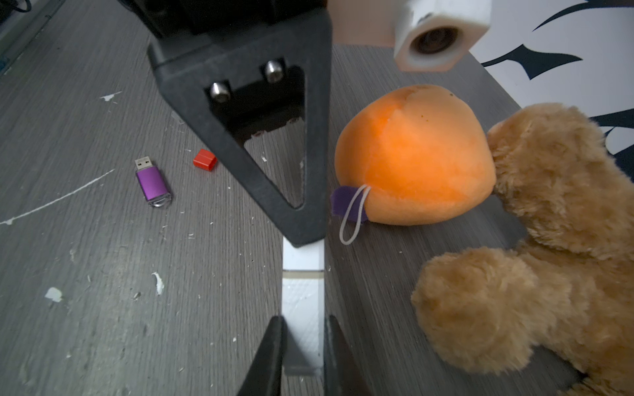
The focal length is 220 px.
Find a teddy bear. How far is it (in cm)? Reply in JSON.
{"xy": [531, 240], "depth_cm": 18.8}
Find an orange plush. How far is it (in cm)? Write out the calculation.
Position in the image: (412, 154)
Opposite edges: (391, 92), (422, 224)
Size in the image = √((422 − 391)² + (224 − 92)²) = 136 px
True size ≈ 9.5 cm
Distance from the camera = focal length × true size ÷ size in the image = 220 × 9.5 ÷ 136 = 15.4 cm
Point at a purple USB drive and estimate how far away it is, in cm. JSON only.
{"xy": [152, 183], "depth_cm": 18.9}
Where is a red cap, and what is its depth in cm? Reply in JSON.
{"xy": [204, 160], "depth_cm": 20.9}
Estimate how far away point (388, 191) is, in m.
0.153
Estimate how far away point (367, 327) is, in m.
0.164
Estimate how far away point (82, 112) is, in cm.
22.6
